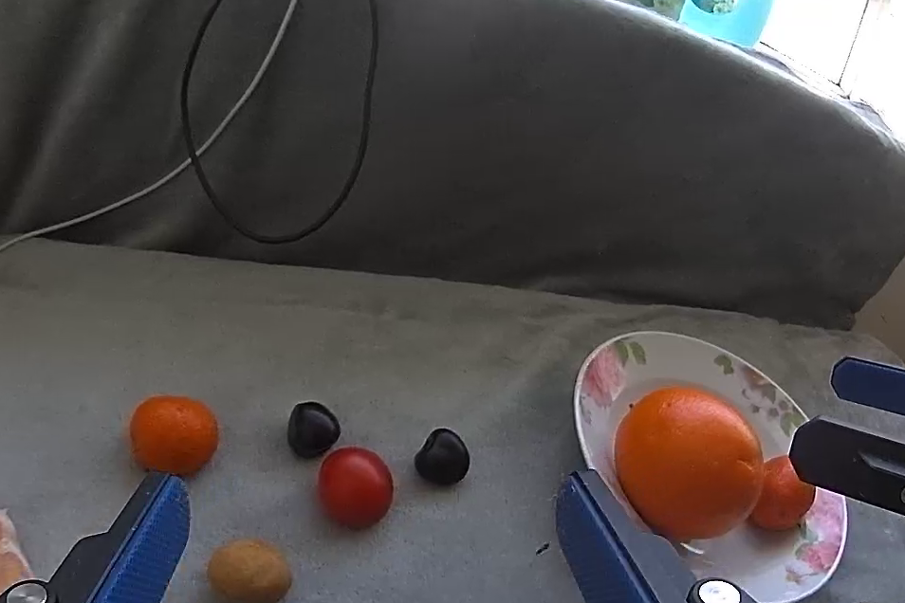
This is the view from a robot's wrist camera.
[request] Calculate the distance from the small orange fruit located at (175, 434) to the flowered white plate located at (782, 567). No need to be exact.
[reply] Roughly 28 cm.
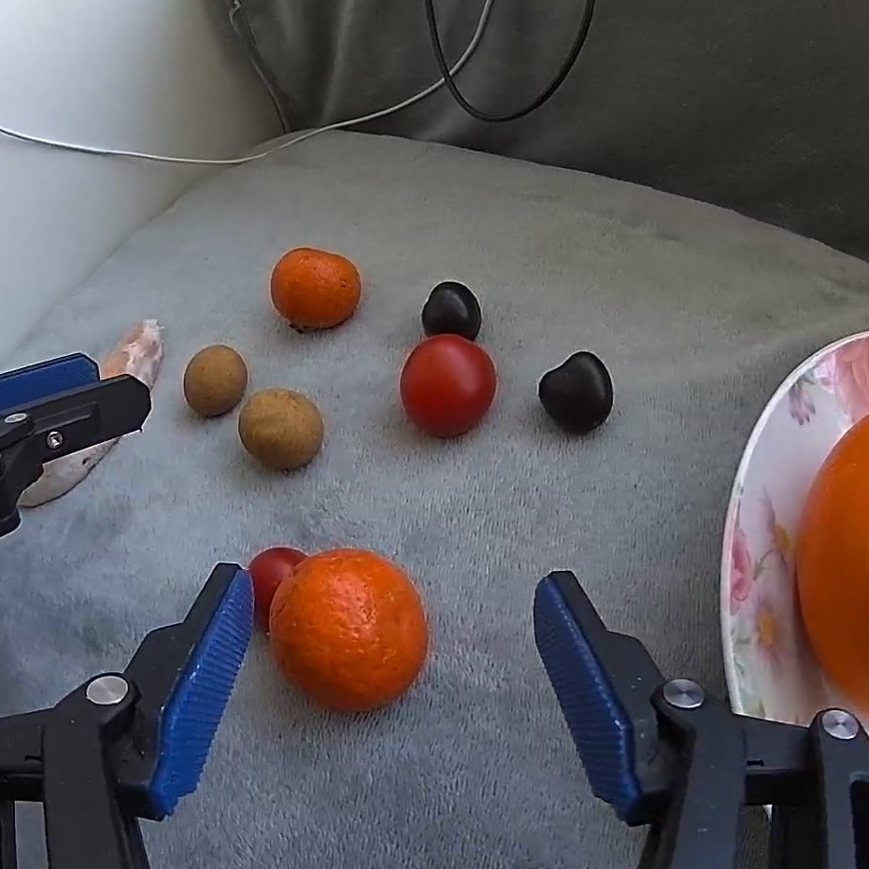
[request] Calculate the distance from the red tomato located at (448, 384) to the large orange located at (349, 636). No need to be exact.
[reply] Roughly 9 cm.
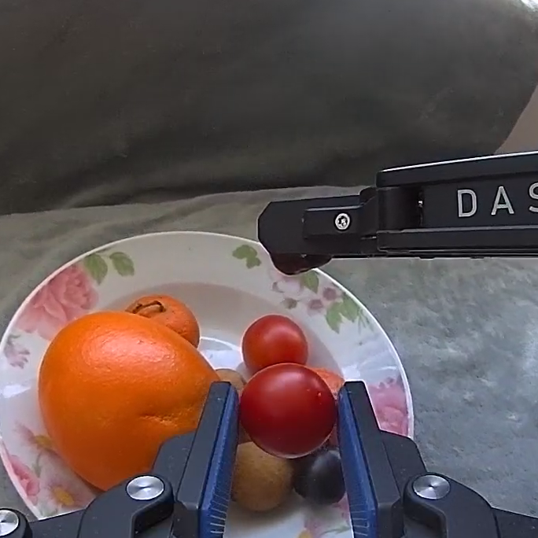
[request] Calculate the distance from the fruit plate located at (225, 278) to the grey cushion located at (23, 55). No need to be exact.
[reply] Roughly 18 cm.
